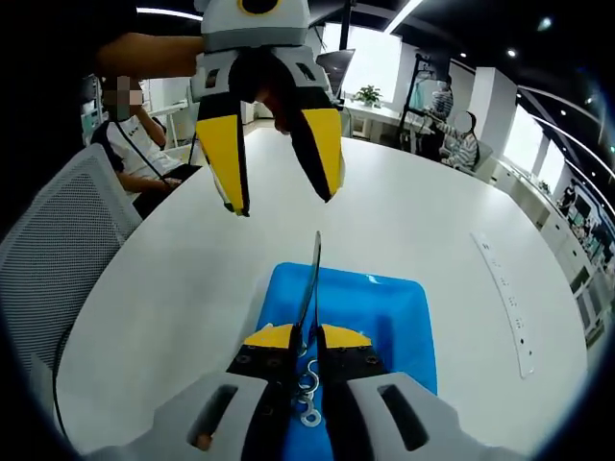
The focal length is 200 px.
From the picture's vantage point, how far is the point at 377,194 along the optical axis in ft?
1.183

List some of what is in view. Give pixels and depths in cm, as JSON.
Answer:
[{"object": "container", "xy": [389, 317], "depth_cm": 16.9}]

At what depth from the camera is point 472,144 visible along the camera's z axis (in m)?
1.338

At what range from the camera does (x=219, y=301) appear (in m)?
0.175

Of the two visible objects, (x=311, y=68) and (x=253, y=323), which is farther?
(x=253, y=323)

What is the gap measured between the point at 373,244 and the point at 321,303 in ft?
0.398

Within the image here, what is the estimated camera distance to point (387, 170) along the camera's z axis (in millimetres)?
463

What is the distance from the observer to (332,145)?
0.089 m

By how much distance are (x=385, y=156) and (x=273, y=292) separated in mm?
566

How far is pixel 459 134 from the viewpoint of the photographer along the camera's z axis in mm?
1433

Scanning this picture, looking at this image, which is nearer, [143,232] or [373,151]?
[143,232]

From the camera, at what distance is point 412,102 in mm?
1338

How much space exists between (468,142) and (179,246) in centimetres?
224.9

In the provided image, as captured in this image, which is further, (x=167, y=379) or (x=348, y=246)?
(x=348, y=246)

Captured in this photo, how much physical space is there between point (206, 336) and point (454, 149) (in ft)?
7.680

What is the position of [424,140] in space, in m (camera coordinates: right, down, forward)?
(1.290, -1.056, 1.835)

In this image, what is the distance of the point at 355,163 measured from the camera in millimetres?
464

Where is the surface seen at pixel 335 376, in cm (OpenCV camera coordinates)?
(1.0, 5.3, 6.2)
